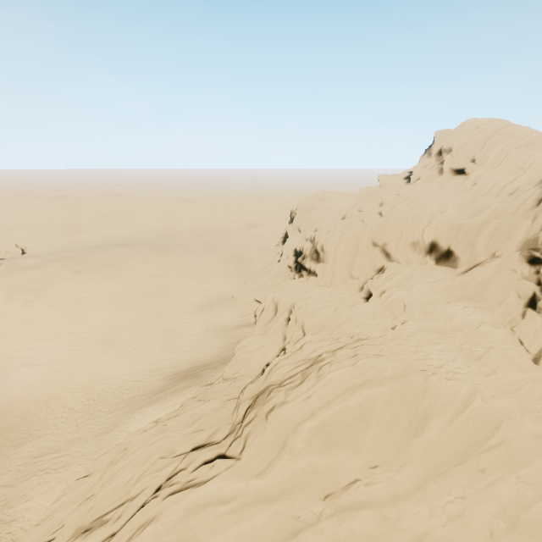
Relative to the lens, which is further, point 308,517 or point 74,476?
point 74,476

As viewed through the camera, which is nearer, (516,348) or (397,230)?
(516,348)

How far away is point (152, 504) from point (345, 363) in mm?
9952

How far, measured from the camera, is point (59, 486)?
18.9m

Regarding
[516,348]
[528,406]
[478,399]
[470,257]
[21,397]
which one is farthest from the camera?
[21,397]

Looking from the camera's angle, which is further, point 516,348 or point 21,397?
point 21,397

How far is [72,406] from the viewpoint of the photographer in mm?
24766

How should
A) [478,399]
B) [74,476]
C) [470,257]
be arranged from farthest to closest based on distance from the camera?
[470,257] > [74,476] > [478,399]

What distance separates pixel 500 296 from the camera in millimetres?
21094

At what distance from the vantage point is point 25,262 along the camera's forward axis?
42812 millimetres

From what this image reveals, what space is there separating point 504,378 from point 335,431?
37.0 feet

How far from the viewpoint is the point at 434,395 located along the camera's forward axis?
12.1 m

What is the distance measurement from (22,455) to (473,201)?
42470 millimetres

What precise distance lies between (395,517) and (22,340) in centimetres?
3652

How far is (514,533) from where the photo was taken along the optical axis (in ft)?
31.3

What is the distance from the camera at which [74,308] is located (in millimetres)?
34062

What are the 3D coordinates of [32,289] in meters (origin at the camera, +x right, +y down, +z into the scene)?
(-31.23, 2.39, 35.50)

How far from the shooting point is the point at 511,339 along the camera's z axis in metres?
18.6

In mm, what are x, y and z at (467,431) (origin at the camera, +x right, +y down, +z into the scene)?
(8472, 6935, 11711)

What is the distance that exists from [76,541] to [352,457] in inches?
500

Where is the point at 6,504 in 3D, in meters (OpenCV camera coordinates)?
(-17.68, 15.59, 18.11)

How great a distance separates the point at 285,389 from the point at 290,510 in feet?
14.2

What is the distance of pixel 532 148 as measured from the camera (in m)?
26.4
